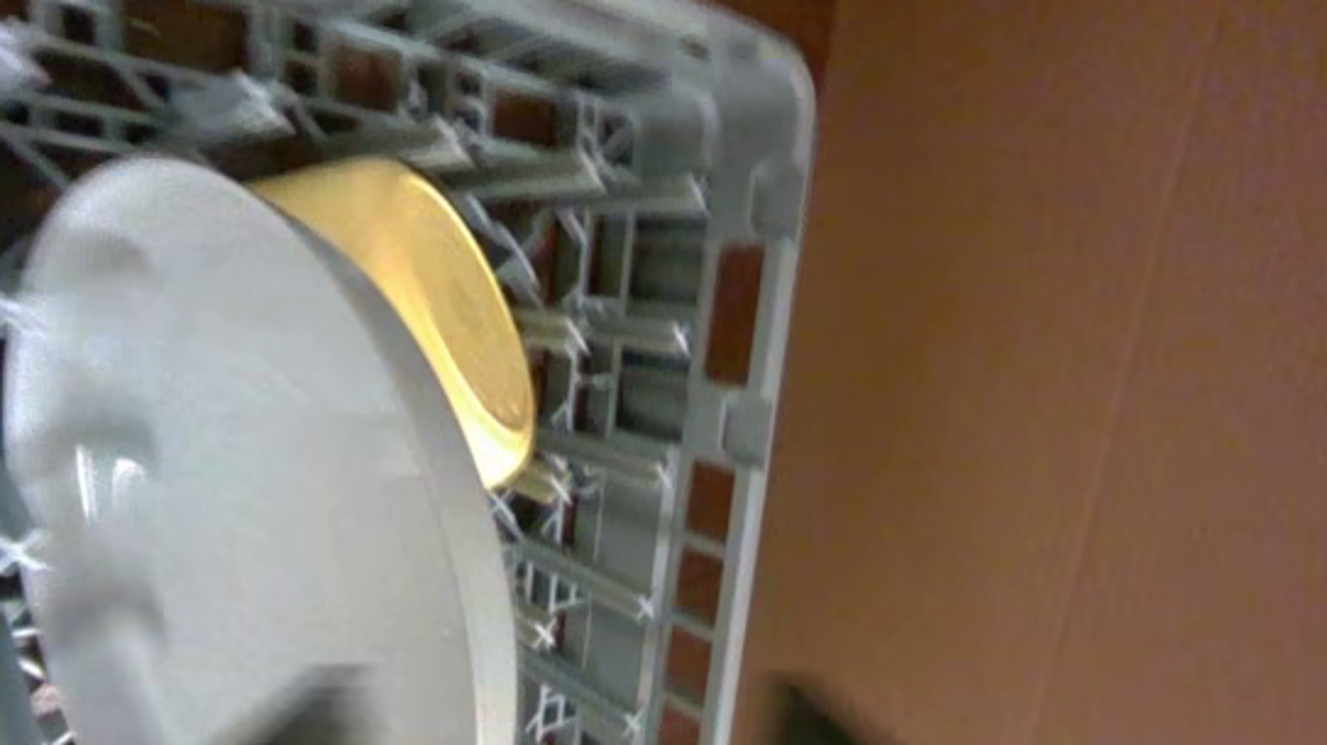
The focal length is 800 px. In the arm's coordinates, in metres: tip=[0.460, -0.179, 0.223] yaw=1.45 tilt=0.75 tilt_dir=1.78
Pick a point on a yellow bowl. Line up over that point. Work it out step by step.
Yellow bowl: pixel (431, 299)
Going straight down, the gripper lands at: (173, 463)
Gap right in the picture ≈ 0.076 m
Gap up in the picture ≈ 0.039 m
Picture right, in the arm's axes = (cos(yaw), sin(yaw)) = (cos(1.45), sin(1.45)) = (0.121, 0.993)
Picture up, in the arm's axes = (-sin(yaw), cos(yaw)) = (-0.993, 0.121)
Move = gap right × picture right + gap up × picture up = 0.076 × (0.121, 0.993) + 0.039 × (-0.993, 0.121) = (-0.030, 0.080) m
Target = tip + move = (0.460, -0.179) + (-0.030, 0.080) = (0.430, -0.099) m
Distance to move = √((-0.030)² + 0.080²) = 0.085 m
Lined up before the move (within 0.02 m)? 0.085 ≥ 0.02, so no
